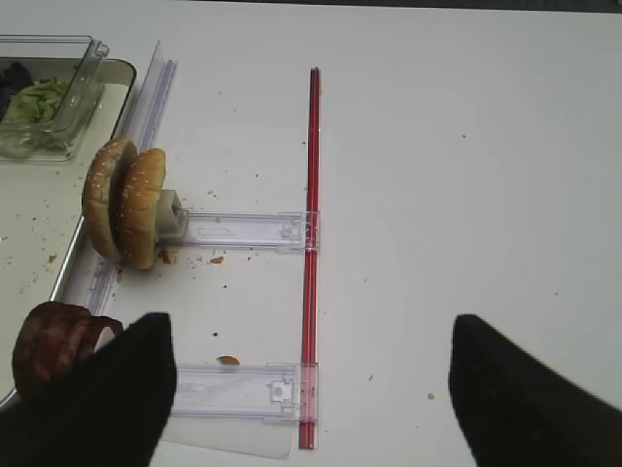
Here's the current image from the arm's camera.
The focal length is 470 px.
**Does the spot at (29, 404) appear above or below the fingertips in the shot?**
below

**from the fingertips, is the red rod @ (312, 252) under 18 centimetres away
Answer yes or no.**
no

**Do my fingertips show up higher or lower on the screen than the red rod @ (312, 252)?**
lower

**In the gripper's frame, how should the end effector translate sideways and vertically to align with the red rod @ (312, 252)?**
right 0.1 centimetres, down 9.9 centimetres

